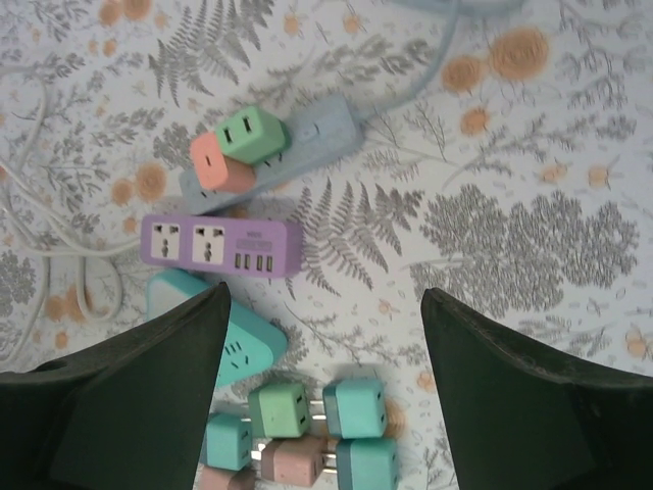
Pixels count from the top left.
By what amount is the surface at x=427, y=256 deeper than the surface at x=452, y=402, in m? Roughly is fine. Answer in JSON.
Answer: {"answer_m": 0.21}
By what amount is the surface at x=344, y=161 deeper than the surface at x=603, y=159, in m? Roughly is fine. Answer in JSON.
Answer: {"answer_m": 0.07}
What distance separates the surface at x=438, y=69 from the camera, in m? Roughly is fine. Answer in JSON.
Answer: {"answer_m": 0.32}
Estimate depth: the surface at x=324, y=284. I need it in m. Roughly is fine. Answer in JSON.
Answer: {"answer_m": 0.35}
